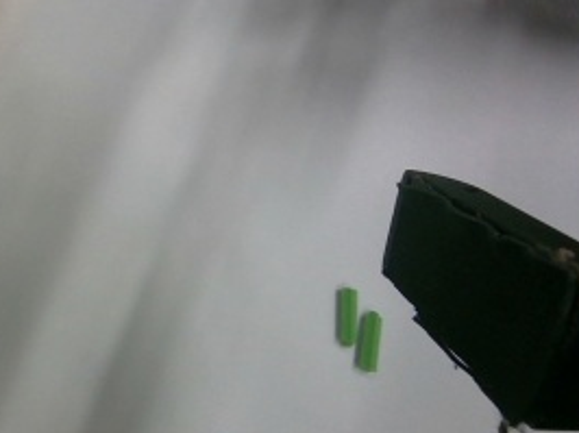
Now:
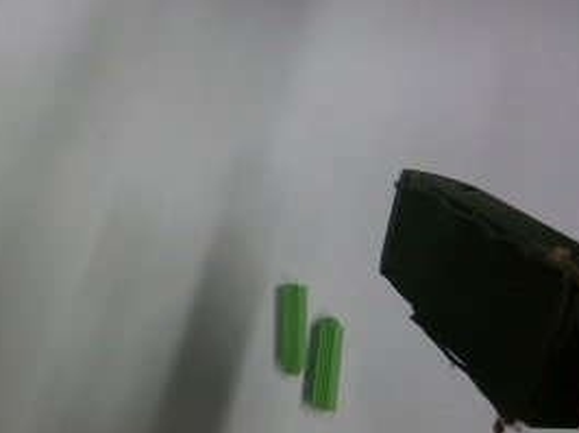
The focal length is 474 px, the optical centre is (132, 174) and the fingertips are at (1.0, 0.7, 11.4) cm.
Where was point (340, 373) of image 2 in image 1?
[379, 348]
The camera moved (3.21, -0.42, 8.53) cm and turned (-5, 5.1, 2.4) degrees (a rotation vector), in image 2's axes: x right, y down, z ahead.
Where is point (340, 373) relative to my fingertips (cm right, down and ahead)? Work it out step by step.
Match in image 1: (379, 348)
Lens distortion: small
Corrected for the turn = (379, 348) rotated by (5, -5.1, -2.4) degrees = (328, 288)
Disparity in y = 288 − 373 = -85 px
Pixels from centre = 288 − 174 = 114 px
Depth = (focal length × move down − pixels from centre × move ahead) / disparity = (474 × (-0.42) − 114 × 8.53) / (-85) = (-199.08 − 972.42) / (-85) = -1171.5 / (-85) = 13.8 cm
Right of the camera = (x − centre x) × depth / focal length = (340 − 132) × 13.8 / 474 = 6.1 cm
Down from the camera = (y − centre y) × depth / focal length = (373 − 174) × 13.8 / 474 = 5.8 cm
From the fingertips = (right, down, depth) − fingertips = (6.1, 5.8, 13.8) − (1.0, 0.7, 11.4) = (5.1, 5.1, 2.4) cm
Is that point where the fingertips would close? no
